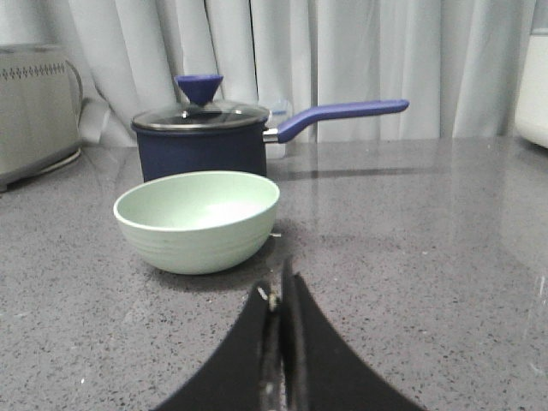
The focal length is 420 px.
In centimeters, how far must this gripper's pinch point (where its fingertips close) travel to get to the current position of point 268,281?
21.4

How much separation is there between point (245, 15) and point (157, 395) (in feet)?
2.011

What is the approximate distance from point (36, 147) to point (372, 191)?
469mm

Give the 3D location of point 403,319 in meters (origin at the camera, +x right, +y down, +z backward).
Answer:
(0.086, 0.080, -0.274)

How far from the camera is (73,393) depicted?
0.229 metres

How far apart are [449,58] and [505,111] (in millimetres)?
137

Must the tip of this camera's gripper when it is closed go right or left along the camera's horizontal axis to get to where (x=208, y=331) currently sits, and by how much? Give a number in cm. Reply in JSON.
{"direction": "left", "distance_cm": 4.4}

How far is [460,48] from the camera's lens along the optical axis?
0.688 m

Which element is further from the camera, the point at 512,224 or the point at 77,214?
the point at 77,214

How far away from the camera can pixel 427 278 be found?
0.319m

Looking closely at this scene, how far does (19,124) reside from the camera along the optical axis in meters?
0.569

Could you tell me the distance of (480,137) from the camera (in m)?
0.737

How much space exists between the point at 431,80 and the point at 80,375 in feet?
2.156

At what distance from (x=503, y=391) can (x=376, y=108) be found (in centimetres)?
35.1

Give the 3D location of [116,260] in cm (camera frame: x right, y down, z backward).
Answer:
(-13.6, 5.7, -37.0)

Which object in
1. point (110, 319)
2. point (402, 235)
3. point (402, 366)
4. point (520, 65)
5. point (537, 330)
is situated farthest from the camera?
point (520, 65)

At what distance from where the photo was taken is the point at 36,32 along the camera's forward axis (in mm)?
750

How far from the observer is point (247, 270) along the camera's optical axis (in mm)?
345

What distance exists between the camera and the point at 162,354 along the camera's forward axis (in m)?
0.254

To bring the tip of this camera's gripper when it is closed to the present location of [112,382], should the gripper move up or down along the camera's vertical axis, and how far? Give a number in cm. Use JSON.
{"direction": "down", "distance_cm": 7.1}

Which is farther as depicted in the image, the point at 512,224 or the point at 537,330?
the point at 512,224

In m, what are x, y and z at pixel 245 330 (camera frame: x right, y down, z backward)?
(-0.005, 0.027, -0.086)

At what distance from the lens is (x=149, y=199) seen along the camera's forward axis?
380 mm

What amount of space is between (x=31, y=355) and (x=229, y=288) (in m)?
0.133

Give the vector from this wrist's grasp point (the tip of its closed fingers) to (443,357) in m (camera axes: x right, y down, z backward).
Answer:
(0.095, 0.060, -0.125)

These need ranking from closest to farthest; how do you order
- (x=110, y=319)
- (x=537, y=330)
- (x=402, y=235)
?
(x=537, y=330) → (x=110, y=319) → (x=402, y=235)

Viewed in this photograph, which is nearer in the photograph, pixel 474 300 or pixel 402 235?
pixel 474 300
